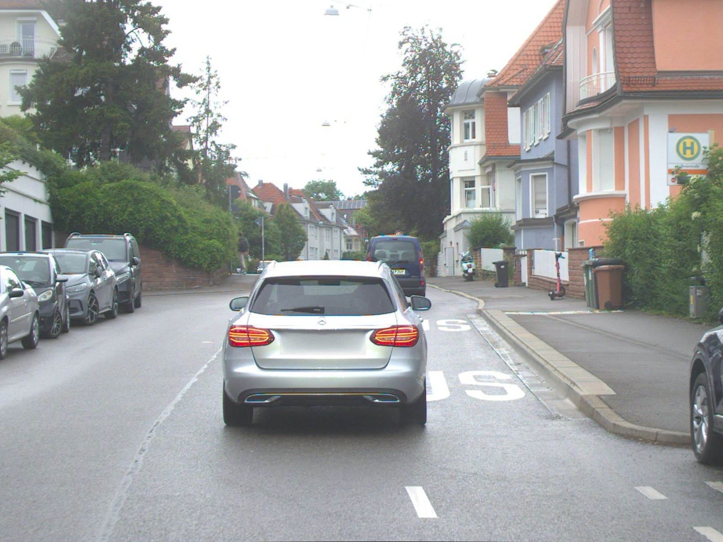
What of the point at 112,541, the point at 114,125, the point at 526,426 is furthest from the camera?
the point at 114,125

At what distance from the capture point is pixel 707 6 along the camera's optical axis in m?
42.1

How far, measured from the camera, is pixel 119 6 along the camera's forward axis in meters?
60.1

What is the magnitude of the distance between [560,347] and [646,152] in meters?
23.4

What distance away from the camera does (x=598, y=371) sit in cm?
1733

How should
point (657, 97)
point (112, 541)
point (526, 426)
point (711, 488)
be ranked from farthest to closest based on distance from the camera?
point (657, 97)
point (526, 426)
point (711, 488)
point (112, 541)

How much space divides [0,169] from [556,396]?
2666 centimetres

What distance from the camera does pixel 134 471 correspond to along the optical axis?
10379 mm

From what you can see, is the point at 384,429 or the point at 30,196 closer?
the point at 384,429

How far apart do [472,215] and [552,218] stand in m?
15.8

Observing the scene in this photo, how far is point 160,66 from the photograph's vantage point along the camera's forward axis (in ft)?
199

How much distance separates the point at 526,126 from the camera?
7206 cm

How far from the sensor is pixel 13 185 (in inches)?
1751

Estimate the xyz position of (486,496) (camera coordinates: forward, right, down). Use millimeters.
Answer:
(9718, 789, 1404)

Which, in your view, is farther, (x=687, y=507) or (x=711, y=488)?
(x=711, y=488)

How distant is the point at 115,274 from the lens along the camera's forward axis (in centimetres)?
3292

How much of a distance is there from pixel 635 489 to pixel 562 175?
158 feet

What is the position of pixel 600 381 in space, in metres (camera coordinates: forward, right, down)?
(16.07, 2.48, 1.15)

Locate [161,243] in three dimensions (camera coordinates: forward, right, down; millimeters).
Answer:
(54177, -6999, -972)

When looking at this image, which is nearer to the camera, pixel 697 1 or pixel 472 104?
pixel 697 1

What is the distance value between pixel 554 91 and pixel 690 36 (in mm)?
18408

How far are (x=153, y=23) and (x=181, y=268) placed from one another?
11.1m

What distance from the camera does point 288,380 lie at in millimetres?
12235
